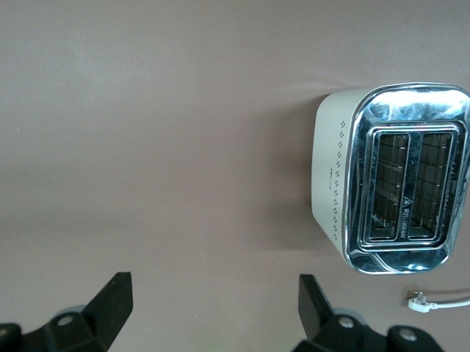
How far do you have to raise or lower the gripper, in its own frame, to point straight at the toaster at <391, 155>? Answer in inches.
up by 2.5
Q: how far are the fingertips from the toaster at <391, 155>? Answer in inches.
11.8
